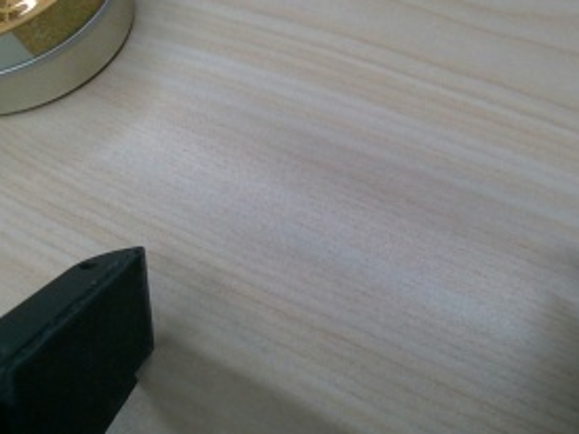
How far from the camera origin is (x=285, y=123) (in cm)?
12.0

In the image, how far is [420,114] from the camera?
11.9cm

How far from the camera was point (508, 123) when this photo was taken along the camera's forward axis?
0.115 metres

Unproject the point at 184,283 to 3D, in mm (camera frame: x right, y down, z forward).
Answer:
(-23, 15, 103)

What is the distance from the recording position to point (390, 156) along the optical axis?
0.113 metres

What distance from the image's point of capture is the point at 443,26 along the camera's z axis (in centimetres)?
13.2

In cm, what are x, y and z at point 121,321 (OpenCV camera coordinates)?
(-2.7, 1.7, 7.4)

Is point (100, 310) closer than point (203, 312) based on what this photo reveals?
Yes

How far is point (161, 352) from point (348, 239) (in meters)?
0.047

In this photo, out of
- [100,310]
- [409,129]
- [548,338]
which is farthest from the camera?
[409,129]

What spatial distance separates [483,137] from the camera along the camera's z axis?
11.4 cm

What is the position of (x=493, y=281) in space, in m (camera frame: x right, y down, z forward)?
(0.045, 0.014, 0.097)

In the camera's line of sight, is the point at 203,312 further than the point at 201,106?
No

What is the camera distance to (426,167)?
111 mm

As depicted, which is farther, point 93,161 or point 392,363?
point 93,161

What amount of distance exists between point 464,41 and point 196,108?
78mm

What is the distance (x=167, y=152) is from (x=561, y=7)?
123 millimetres

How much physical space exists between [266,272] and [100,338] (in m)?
0.041

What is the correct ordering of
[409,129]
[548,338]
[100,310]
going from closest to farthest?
[100,310]
[548,338]
[409,129]

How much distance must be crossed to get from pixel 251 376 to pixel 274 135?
2.33 inches

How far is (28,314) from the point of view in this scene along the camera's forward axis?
63mm

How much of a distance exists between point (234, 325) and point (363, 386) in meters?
0.030

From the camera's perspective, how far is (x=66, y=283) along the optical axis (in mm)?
71
